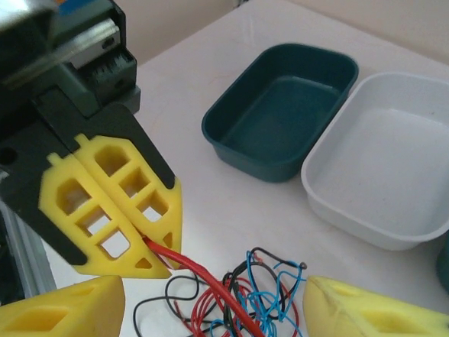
Euclidean distance to the dark teal plastic tray near x=263, y=126 from fingertips ... 0.437 m
the white tray near x=378, y=173 left or right of hand ... right
TCP approach offset of the white tray near x=378, y=173 ... 0.306 m
